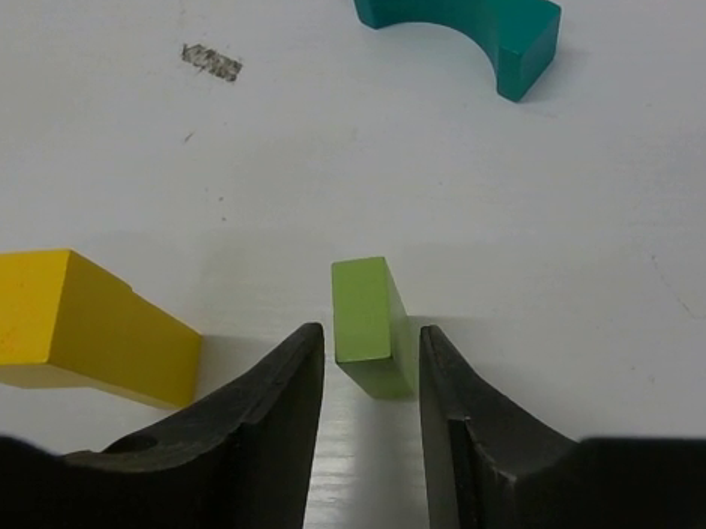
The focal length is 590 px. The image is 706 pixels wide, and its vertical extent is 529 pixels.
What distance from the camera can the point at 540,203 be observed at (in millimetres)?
189

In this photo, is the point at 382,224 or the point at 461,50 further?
the point at 461,50

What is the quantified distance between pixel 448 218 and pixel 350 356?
0.254 ft

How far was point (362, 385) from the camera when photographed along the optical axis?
15.8cm

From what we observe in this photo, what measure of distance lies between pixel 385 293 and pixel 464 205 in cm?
7.0

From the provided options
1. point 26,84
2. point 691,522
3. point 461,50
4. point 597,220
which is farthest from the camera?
point 26,84

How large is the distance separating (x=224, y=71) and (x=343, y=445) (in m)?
0.153

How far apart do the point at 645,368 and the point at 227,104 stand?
0.175m

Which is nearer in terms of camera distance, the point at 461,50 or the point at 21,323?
the point at 21,323

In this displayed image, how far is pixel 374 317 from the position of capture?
0.135 metres

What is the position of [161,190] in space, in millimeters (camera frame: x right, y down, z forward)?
(-71, -28, 223)

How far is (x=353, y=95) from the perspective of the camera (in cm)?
22.1

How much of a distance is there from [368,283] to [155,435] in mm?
68

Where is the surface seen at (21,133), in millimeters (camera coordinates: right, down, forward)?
(-135, -54, 249)

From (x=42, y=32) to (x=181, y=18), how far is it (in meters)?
0.066

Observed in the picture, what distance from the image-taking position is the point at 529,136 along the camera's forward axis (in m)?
0.199

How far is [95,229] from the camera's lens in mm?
222

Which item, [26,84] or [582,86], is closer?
[582,86]

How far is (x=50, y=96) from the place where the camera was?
253mm

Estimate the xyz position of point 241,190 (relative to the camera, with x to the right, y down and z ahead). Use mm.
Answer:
(-40, -27, 215)

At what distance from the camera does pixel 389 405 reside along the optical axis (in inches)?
6.91

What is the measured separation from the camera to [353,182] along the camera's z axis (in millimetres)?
207

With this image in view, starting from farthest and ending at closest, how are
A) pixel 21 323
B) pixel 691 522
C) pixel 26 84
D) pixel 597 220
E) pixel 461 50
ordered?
pixel 26 84 → pixel 461 50 → pixel 597 220 → pixel 21 323 → pixel 691 522
